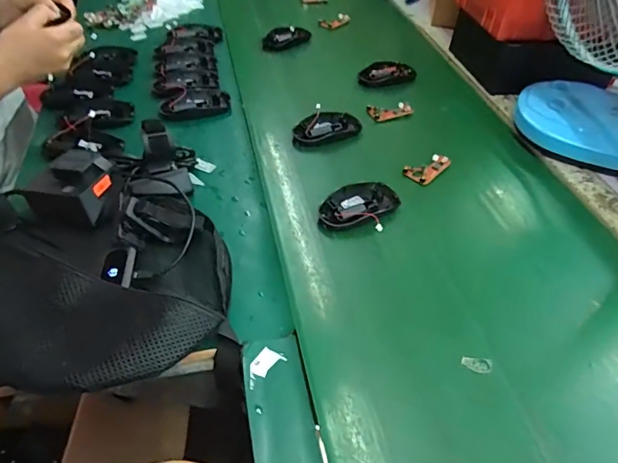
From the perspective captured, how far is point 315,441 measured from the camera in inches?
14.43

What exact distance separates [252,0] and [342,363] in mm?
901

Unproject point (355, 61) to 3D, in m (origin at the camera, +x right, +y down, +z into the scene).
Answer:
(0.087, -0.321, 0.858)

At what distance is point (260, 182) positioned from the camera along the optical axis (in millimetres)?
590

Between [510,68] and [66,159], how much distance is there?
721 mm

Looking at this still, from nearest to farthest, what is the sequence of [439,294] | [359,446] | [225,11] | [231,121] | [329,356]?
[359,446]
[329,356]
[439,294]
[231,121]
[225,11]

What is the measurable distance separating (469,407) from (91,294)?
1.173 feet

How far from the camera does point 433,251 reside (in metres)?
0.515

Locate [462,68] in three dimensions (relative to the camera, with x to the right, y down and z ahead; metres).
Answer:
(0.284, -0.303, 0.838)

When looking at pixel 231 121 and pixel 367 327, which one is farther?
pixel 231 121

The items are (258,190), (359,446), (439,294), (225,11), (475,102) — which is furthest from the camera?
(225,11)

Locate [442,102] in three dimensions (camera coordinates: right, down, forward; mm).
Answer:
(223, -214, 754)

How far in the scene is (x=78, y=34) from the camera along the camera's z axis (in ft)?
2.125

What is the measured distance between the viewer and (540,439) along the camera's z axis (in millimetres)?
374

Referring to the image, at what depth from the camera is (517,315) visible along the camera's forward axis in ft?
1.502

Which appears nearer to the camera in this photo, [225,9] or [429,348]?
[429,348]

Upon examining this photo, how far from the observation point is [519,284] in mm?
481

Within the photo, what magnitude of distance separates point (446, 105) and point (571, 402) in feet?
1.649

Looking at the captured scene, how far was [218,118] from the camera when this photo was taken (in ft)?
2.250

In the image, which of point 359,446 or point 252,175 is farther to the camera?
point 252,175

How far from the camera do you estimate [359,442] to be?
0.371 m

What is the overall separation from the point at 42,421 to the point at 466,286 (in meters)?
1.089

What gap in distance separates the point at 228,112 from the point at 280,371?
0.436 m
